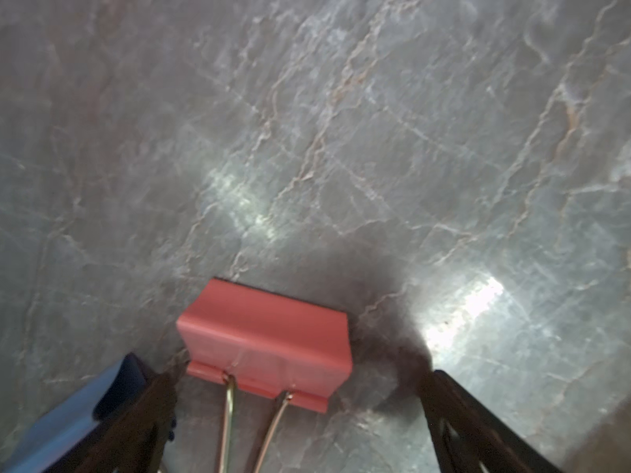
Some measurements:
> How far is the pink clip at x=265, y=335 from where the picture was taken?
8.0 cm
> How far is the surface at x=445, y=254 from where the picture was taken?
9.6 cm
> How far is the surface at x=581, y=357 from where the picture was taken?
10.1 cm
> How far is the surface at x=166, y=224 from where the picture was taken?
9.3 cm
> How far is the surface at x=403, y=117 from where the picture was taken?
9.1 cm
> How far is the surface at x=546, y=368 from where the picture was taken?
10.1 cm
